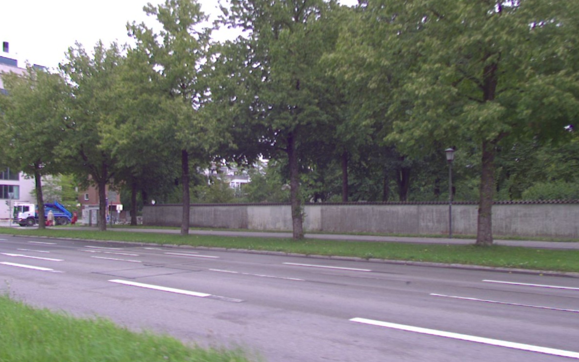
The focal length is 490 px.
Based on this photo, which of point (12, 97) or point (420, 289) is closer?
point (420, 289)

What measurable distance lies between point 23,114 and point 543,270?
33193 millimetres

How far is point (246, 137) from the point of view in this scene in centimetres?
2204

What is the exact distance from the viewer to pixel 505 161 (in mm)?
43386

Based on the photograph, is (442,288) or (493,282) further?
(493,282)

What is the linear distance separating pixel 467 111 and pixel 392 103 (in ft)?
14.5

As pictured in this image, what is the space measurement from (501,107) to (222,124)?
1054 centimetres

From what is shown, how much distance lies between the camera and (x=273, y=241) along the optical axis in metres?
22.8

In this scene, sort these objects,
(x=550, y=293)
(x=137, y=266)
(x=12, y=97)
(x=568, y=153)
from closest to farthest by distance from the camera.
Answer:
(x=550, y=293), (x=137, y=266), (x=12, y=97), (x=568, y=153)

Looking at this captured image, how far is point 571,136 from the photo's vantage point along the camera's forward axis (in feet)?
62.0

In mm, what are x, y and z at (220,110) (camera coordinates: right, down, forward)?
(-2740, -2676, 19294)

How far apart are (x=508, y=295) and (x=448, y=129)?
7.29 m

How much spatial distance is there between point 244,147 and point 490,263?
12.2m

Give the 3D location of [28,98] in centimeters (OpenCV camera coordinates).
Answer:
(-1631, -500, 2963)

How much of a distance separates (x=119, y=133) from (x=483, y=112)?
55.4ft

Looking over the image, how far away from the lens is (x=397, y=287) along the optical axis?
1007 cm

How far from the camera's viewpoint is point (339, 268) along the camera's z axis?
46.6ft

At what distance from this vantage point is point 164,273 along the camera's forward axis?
39.5 feet

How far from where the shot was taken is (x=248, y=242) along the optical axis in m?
23.3

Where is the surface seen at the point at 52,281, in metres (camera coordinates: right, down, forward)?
(-5.04, 2.07, 9.98)

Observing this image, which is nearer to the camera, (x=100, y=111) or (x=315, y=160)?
(x=100, y=111)

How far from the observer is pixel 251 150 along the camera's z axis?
23.1 m

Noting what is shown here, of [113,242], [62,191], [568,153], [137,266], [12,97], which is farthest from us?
[62,191]
